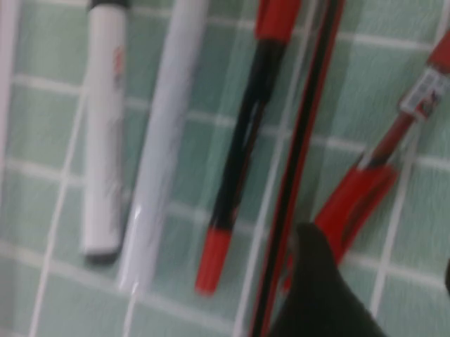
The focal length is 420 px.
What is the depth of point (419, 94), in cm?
15.3
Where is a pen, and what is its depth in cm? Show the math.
Pixel: (102, 231)
Edges: (87, 130), (121, 131)
Size in pixels = √((121 - 87)² + (131 - 130)²) = 34 px
Physical size ≈ 1.4 cm
Depth = focal length × physical size / size in pixels = 420 × 1.4 / 34 = 17.3 cm
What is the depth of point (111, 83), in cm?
18.3
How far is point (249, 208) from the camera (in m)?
0.18
